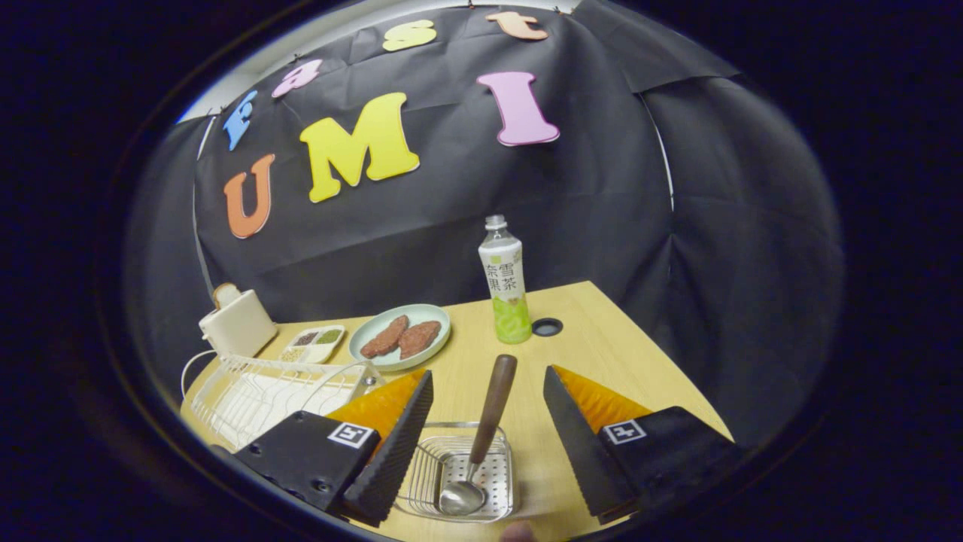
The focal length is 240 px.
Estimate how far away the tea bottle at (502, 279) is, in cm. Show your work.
Physical span ~ 5.3 cm
Edges: (486, 282), (523, 277)
Apparent span = sqrt((523 - 486)**2 + (282 - 277)**2) = 37 px
Distance = focal length * physical span / apparent span = 240 * 5.3 / 37 = 34.4 cm
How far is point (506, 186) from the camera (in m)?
0.572
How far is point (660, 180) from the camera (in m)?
0.558
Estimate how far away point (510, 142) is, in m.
0.532
